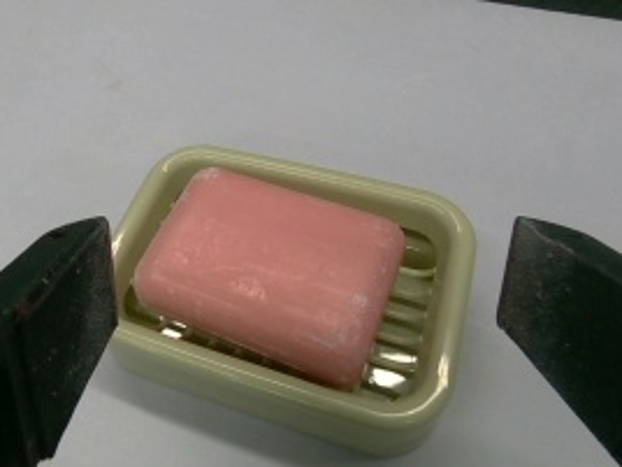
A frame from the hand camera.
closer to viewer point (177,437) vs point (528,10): point (177,437)
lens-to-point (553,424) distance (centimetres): 17.3
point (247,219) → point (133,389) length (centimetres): 7.7
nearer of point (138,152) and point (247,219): point (247,219)
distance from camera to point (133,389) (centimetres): 17.9
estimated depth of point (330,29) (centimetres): 28.7
